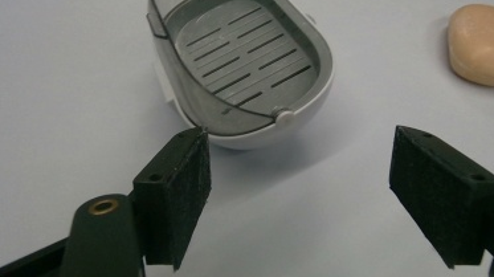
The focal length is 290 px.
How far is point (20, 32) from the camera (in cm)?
23.4
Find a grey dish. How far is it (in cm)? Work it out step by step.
Location: (245, 60)
Edge pixels: (168, 79), (314, 27)
Size in the image = √((314 − 168)² + (79 − 27)²) = 155 px
Actual size ≈ 8.5 cm
Distance from the camera = focal length × actual size ÷ size in the image = 290 × 8.5 ÷ 155 = 15.9 cm
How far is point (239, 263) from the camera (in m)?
0.137
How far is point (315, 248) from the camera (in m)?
0.143
